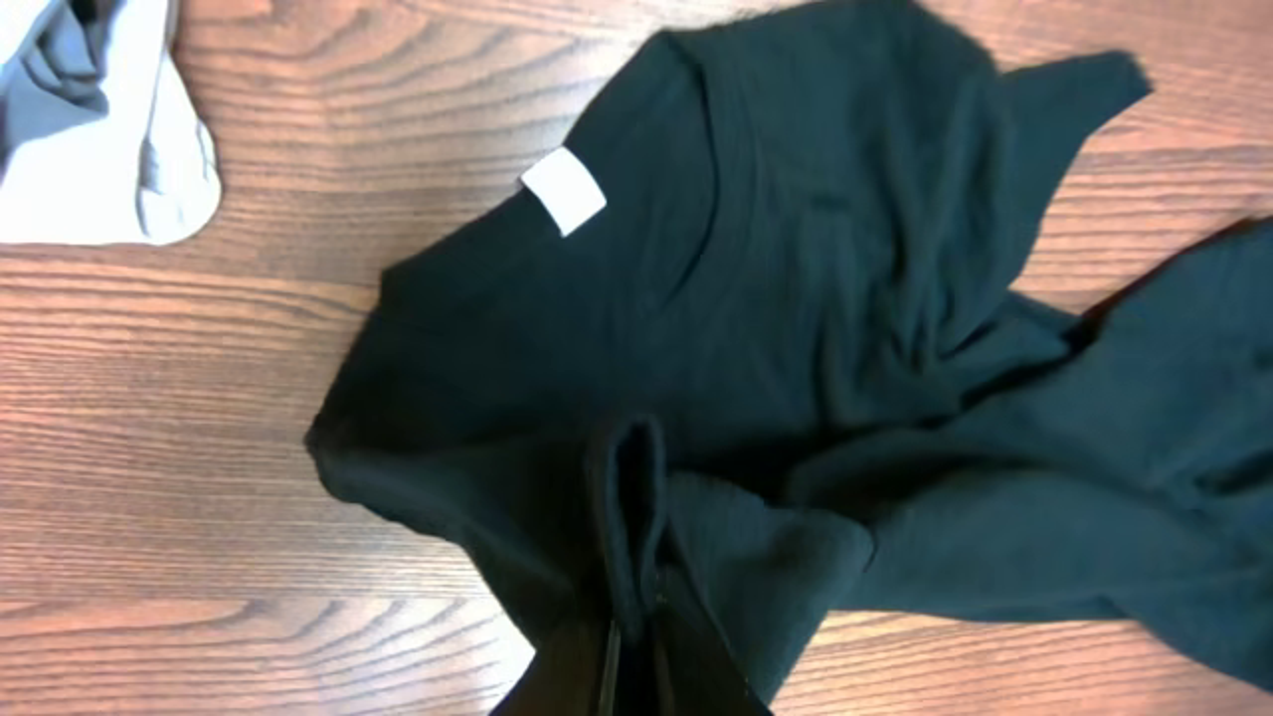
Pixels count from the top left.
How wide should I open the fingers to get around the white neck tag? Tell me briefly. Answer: It's about 2.6cm across.
